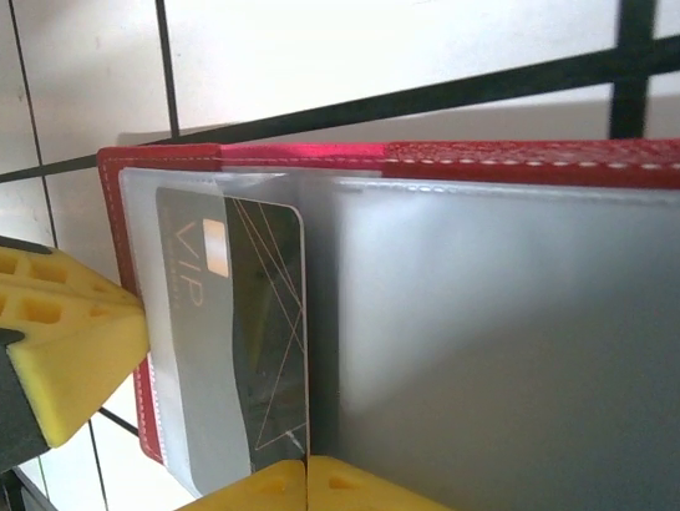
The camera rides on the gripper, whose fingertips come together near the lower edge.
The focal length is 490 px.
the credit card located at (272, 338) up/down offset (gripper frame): 2.2 centimetres up
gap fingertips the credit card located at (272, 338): 2.9 centimetres
